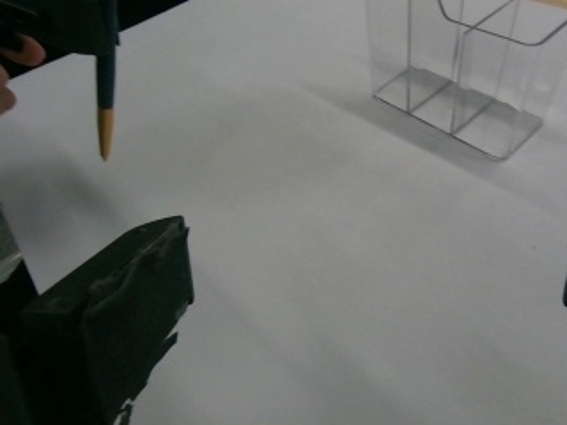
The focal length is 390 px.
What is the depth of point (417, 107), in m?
0.294
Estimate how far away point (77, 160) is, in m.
0.320
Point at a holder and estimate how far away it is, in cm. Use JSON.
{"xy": [468, 55], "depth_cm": 22.9}
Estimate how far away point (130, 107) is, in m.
0.360
